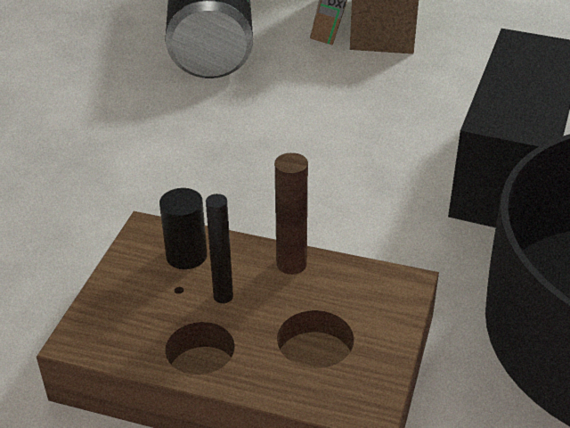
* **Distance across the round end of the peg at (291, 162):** 0.5 inches
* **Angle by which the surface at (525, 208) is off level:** 89°
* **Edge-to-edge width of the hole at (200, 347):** 1.1 inches
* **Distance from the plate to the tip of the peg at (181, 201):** 1.2 inches
